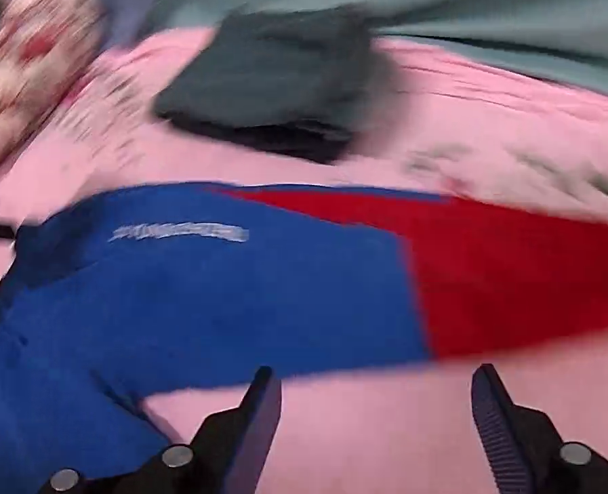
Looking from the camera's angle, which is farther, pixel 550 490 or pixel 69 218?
pixel 69 218

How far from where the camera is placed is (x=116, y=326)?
1.001 feet

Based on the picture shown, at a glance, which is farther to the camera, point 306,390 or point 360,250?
point 360,250

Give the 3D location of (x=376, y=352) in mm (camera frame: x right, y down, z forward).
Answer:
(48, 71, 269)

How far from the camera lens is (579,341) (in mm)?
241

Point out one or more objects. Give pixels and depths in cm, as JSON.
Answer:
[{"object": "pants", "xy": [223, 295], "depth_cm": 31.7}]

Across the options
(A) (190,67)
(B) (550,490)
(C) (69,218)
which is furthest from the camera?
(A) (190,67)

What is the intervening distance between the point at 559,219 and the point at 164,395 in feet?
1.124

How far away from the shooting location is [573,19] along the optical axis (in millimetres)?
339

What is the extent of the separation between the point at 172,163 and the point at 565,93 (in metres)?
0.446

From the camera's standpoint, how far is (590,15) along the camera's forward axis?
0.324 meters

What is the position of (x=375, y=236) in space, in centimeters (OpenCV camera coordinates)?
(5.5, -0.8, 31.5)

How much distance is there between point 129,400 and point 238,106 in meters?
0.264

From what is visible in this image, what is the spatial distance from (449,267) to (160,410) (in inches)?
9.27

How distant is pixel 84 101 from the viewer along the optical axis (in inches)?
23.17

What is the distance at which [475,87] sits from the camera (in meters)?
0.412

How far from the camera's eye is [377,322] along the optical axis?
278 millimetres

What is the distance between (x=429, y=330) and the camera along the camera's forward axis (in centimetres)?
26.8
